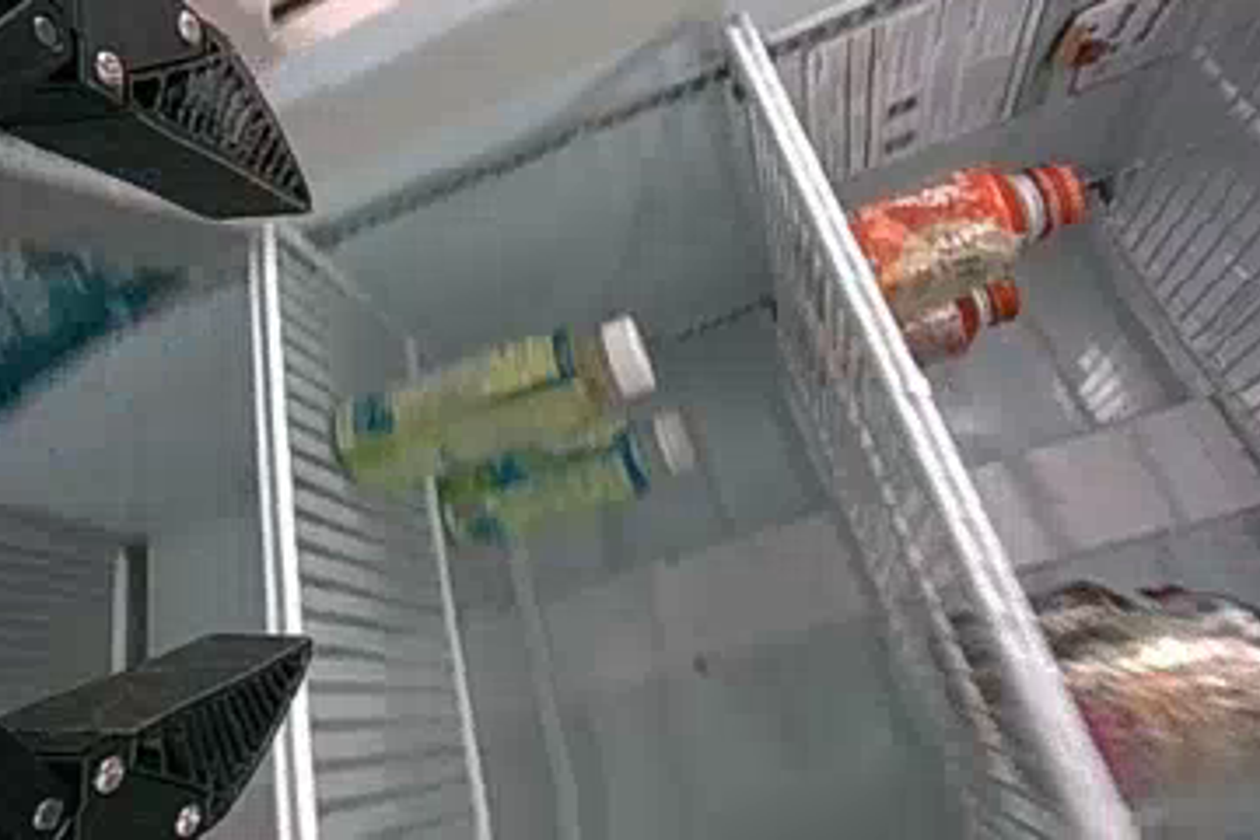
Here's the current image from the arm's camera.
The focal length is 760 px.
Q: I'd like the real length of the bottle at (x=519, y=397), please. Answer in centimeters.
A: 17.8
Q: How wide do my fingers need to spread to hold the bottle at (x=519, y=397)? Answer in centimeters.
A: 5.3
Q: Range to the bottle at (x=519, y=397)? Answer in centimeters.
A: 40.0
